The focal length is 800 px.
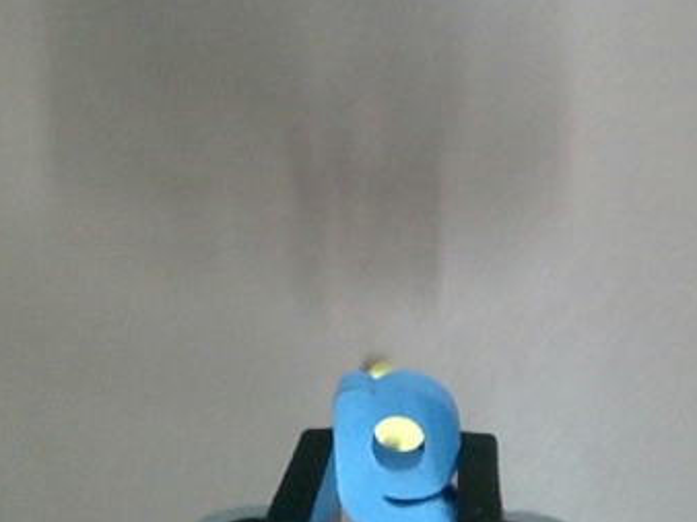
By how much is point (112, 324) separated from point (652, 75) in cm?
16.7

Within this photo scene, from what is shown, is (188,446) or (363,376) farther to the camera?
(188,446)

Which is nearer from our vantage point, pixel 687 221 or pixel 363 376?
pixel 363 376

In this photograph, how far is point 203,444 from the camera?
0.242 meters

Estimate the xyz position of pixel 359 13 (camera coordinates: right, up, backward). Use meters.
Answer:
(0.003, 0.067, -0.214)

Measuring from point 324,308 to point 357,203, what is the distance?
0.031 metres

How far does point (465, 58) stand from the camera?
213 mm

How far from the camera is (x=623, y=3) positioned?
0.677 feet

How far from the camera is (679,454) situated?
230mm

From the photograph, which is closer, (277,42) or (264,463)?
(277,42)

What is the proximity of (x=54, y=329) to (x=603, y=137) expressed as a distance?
16.3 centimetres

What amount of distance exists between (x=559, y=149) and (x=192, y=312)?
0.370 feet

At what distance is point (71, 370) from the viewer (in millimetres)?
241

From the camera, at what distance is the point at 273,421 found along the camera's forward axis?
0.239 meters

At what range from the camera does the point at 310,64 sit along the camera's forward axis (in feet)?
0.714

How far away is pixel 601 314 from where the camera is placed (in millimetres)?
224

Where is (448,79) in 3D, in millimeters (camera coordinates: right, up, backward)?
(27, 50, -215)
